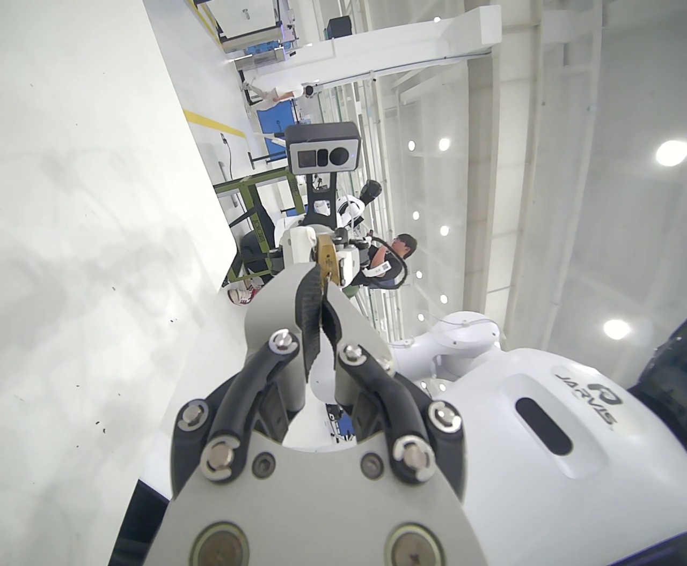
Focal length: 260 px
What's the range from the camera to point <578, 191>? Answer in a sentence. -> Point <578, 191> is at a depth of 2.52 meters.
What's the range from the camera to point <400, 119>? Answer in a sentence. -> Point <400, 119> is at a depth of 4.97 meters.
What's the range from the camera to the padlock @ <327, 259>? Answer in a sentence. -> The padlock @ <327, 259> is at a depth of 0.17 meters.
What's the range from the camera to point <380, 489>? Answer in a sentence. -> Point <380, 489> is at a depth of 0.05 meters.
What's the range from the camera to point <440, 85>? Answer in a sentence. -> Point <440, 85> is at a depth of 3.87 meters.
